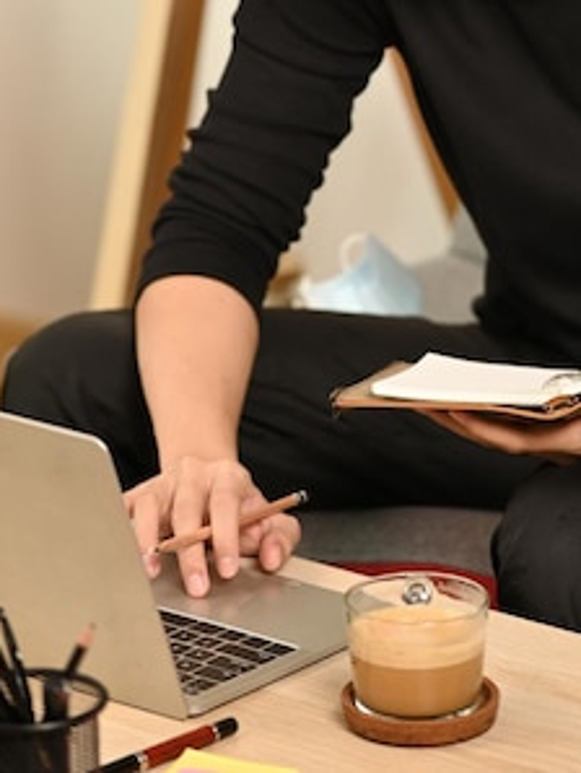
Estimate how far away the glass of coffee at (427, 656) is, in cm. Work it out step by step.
Edges: (418, 574), (418, 720)
Actual span ≈ 9.4 cm
Span in the image = 720 - 574 = 146 px
Focal length ≈ 4600 px
Distance = focal length × actual span / span in the image = 4600 × 9.4 / 146 = 296.2 cm
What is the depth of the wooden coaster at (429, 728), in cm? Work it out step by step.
Edges: (342, 716), (498, 712)
Actual span ≈ 10.0 cm
Span in the image = √((498 - 342)² + (716 - 712)²) = 156 px
Distance = focal length × actual span / span in the image = 4600 × 10.0 / 156 = 294.9 cm
